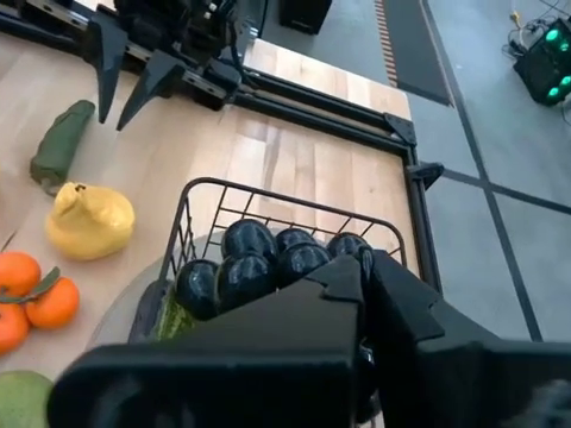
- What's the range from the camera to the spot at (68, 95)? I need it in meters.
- 0.513 meters.
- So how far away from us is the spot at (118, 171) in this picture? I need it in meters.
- 0.476 meters.
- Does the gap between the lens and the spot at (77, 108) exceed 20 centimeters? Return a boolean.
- True
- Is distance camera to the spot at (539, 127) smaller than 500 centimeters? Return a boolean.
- True
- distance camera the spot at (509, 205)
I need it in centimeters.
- 217.5 centimeters.
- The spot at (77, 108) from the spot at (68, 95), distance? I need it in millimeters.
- 55 millimeters.
